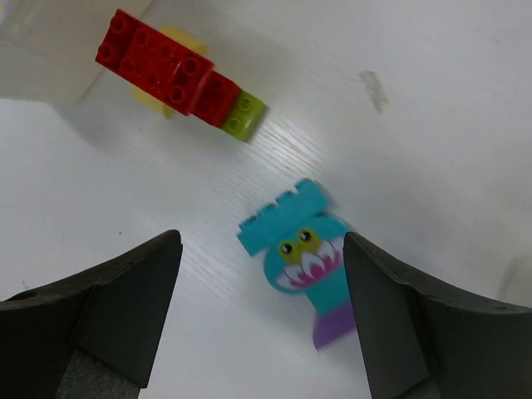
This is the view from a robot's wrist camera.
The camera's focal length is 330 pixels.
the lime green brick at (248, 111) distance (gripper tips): 10.9 cm
